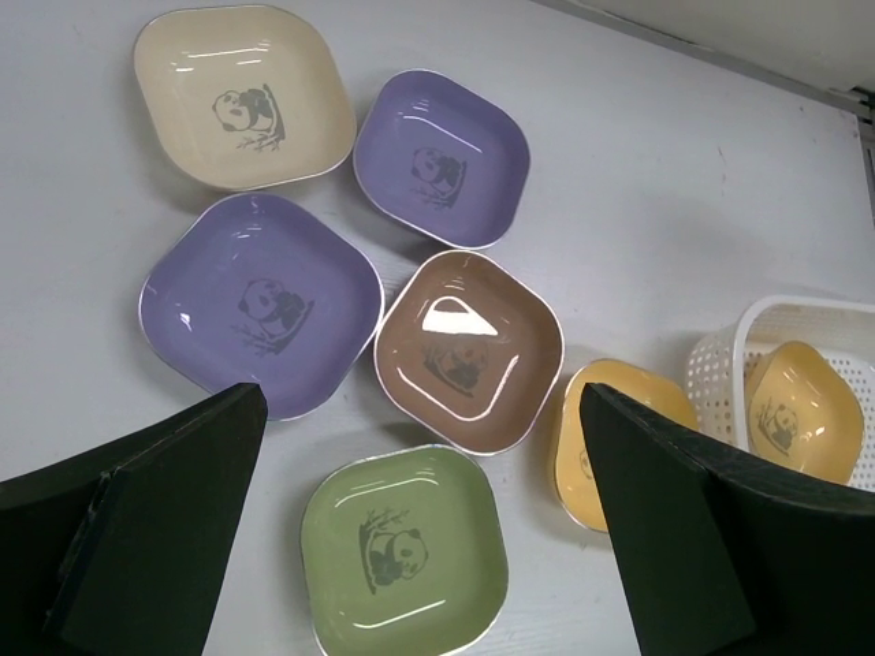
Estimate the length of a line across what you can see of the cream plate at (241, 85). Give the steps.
Physical span ≈ 14.4 cm
Edges: (155, 125), (334, 61)
Apparent span = √((334 − 155)² + (125 − 61)²) = 190 px
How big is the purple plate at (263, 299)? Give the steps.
Physical span ≈ 14.3 cm
Edges: (175, 245), (351, 365)
Apparent span = √((351 − 175)² + (365 − 245)²) = 213 px
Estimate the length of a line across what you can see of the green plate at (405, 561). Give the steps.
Physical span ≈ 14.3 cm
Edges: (305, 572), (500, 539)
Apparent span = √((500 − 305)² + (572 − 539)²) = 198 px
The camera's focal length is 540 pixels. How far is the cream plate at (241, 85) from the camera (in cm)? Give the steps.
Distance from the camera = focal length × physical span ÷ apparent span = 540 × 14.4 ÷ 190 = 40.9 cm
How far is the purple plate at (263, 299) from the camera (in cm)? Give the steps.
Distance from the camera = focal length × physical span ÷ apparent span = 540 × 14.3 ÷ 213 = 36.3 cm
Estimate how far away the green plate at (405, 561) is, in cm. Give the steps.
Distance from the camera = focal length × physical span ÷ apparent span = 540 × 14.3 ÷ 198 = 39.0 cm
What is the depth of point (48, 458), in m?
0.33
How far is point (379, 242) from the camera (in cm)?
44.0
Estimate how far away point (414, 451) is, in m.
0.39
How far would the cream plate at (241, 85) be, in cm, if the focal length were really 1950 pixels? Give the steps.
Distance from the camera = focal length × physical span ÷ apparent span = 1950 × 14.4 ÷ 190 = 147.8 cm
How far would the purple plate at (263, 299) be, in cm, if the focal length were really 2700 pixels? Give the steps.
Distance from the camera = focal length × physical span ÷ apparent span = 2700 × 14.3 ÷ 213 = 181.3 cm
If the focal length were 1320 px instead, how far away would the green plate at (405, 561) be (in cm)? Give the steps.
Distance from the camera = focal length × physical span ÷ apparent span = 1320 × 14.3 ÷ 198 = 95.3 cm
